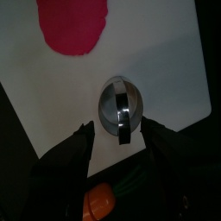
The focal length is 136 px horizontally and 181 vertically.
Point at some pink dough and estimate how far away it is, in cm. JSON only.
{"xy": [73, 26], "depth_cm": 16.2}
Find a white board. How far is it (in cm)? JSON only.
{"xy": [164, 52], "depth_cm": 17.7}
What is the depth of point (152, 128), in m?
0.115
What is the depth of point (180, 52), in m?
0.179
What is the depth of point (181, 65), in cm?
18.3
